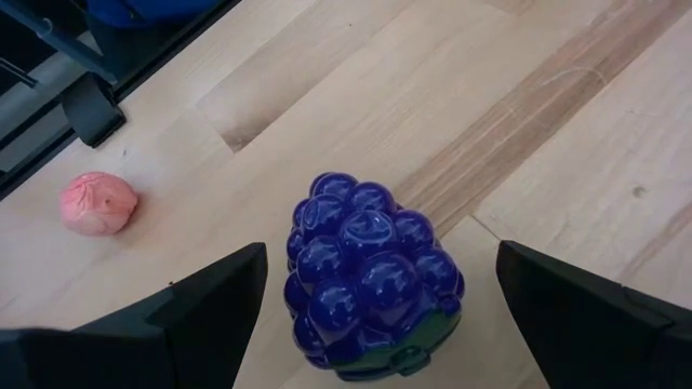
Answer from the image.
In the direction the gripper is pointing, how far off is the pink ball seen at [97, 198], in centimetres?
4.4 centimetres
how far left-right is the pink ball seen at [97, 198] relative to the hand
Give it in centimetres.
Left 11.8 centimetres
